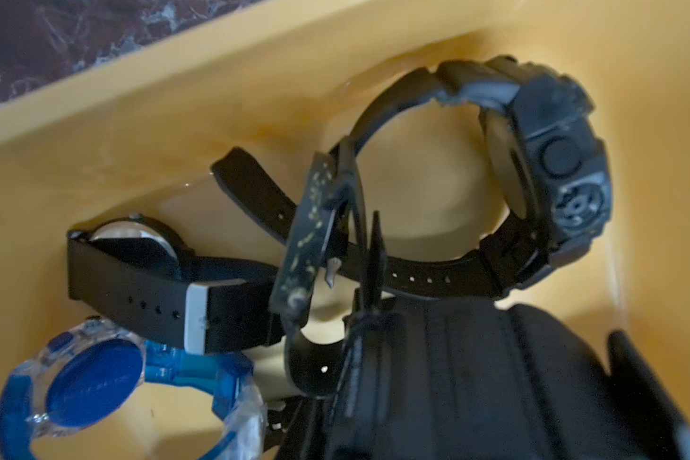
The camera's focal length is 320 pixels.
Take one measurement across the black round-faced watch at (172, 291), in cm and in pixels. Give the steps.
True span ≈ 3.5 cm
Endpoints: (153, 340), (189, 248)
Apparent span = √((189 − 153)² + (340 − 248)²) = 99 px
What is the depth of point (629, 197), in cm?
12.0
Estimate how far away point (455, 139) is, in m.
0.120
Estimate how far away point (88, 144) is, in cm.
7.2
